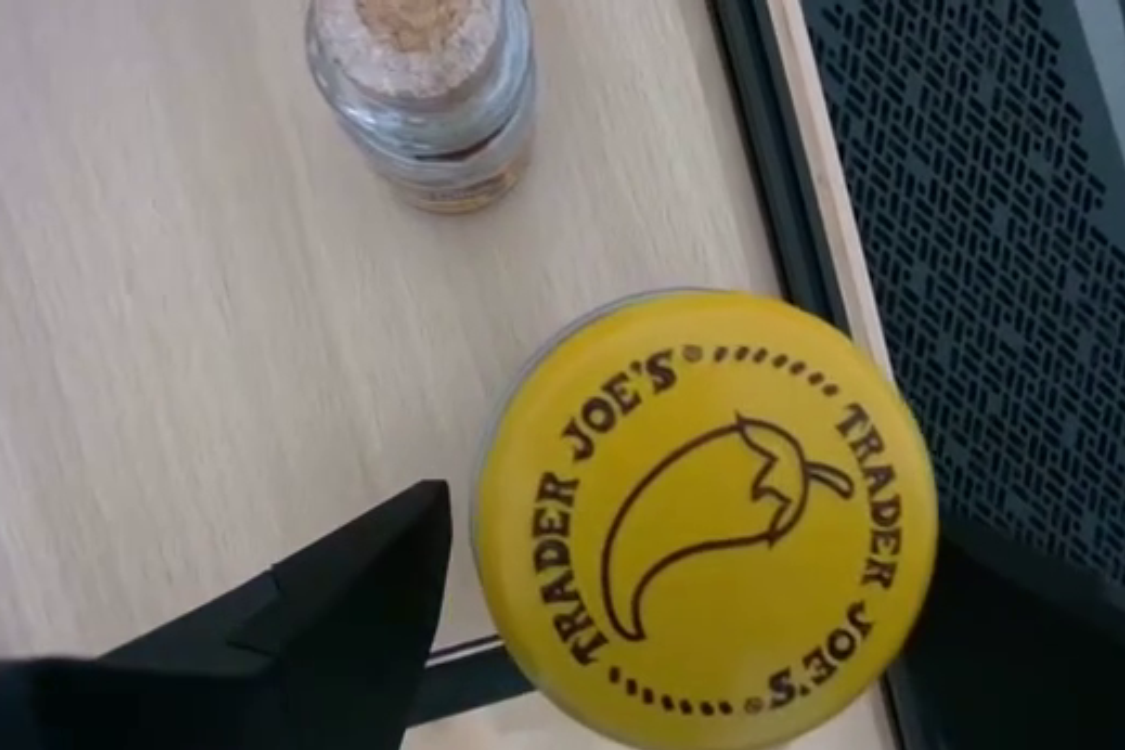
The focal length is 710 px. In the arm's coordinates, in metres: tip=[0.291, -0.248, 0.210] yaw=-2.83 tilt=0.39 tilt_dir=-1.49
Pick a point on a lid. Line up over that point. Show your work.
Lid: at (705, 532)
Going straight down, the gripper lands at: (662, 515)
Error right in the image ≈ -0.004 m
Error up in the image ≈ 0.004 m
Image right, in the arm's axes = (cos(yaw), sin(yaw)) = (cos(-2.83), sin(-2.83)) = (-0.952, -0.307)
Image up, in the arm's axes = (-sin(yaw), cos(yaw)) = (0.307, -0.952)
Move = error right · image right + error up · image up = -0.004 · (-0.952, -0.307) + 0.004 · (0.307, -0.952) = (0.005, -0.003) m
New position = tip + move = (0.291, -0.248) + (0.005, -0.003) = (0.296, -0.251) m
Distance to move = √(0.005² + (-0.003)²) = 0.006 m
Lined up before moving (within 0.02 m)? 0.006 < 0.02, so yes
